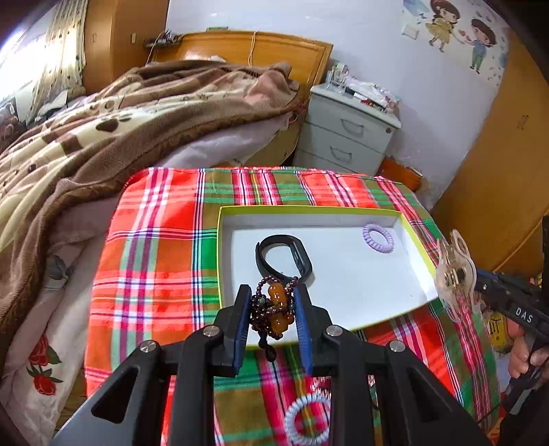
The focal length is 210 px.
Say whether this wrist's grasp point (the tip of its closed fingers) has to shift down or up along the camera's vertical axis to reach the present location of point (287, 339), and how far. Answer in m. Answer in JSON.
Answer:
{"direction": "down", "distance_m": 0.061}

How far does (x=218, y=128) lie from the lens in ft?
1.495

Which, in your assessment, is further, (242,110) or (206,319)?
(242,110)

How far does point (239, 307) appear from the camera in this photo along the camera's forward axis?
0.094 m

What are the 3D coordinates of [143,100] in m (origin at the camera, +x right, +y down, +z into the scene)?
(-0.521, -0.553, 0.613)

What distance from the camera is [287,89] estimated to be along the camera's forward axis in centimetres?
70.1

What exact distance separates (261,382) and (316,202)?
0.248 meters

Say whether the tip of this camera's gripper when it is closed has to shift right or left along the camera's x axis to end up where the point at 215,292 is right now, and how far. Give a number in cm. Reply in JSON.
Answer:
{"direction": "left", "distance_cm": 5.5}

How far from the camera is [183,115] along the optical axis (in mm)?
416

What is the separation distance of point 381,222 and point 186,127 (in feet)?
1.480

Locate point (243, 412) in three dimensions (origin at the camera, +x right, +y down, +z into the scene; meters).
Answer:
(-0.023, 0.147, 0.129)

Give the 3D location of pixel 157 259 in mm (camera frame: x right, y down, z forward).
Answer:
(-123, 25, 204)

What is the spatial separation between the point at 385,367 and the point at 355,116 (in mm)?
894

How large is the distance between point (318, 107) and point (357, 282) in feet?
2.567

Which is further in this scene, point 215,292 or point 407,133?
point 407,133

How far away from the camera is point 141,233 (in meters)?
0.215

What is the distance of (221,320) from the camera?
0.280 feet

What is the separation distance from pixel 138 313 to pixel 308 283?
0.179 meters

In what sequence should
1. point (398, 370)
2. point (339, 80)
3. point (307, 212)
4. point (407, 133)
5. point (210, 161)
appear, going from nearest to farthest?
1. point (398, 370)
2. point (307, 212)
3. point (210, 161)
4. point (339, 80)
5. point (407, 133)

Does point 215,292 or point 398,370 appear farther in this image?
point 215,292

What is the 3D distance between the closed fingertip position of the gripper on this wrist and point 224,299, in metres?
0.066

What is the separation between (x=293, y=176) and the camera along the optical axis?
0.342 meters

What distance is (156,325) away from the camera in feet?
0.533

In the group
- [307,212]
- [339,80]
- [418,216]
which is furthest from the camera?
[339,80]

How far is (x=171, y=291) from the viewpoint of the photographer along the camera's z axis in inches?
7.39

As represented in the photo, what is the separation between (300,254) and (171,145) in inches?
14.13

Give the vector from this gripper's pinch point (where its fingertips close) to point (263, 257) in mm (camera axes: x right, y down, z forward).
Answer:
(-8, -13, 83)
